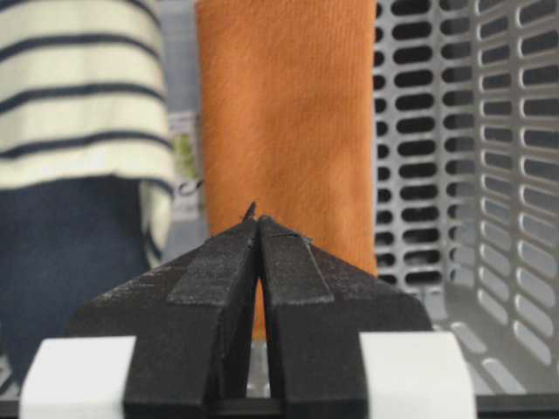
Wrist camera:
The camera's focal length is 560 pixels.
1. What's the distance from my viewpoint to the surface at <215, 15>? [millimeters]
The distance from the camera to the surface at <215, 15> is 241mm.
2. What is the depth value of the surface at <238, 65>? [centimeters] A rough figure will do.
The estimated depth of the surface at <238, 65> from the camera is 24cm.
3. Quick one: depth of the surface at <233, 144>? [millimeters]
The surface at <233, 144> appears at a camera distance of 245mm.
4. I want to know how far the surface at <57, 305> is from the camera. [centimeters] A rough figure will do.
From the viewpoint of this photo, the surface at <57, 305> is 25cm away.
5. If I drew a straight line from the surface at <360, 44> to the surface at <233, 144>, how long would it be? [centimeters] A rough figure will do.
In the real scene, the surface at <360, 44> and the surface at <233, 144> are separated by 7cm, point to point.
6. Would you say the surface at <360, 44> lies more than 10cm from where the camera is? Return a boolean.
true
